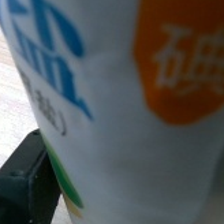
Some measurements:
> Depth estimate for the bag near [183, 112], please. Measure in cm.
3.6 cm
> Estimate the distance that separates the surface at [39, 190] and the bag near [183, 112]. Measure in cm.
4.9 cm
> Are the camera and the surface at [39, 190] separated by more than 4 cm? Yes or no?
yes
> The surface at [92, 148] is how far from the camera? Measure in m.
0.044 m
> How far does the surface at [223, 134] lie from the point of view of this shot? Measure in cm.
3.8 cm
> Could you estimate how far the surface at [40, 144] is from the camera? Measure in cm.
8.4 cm
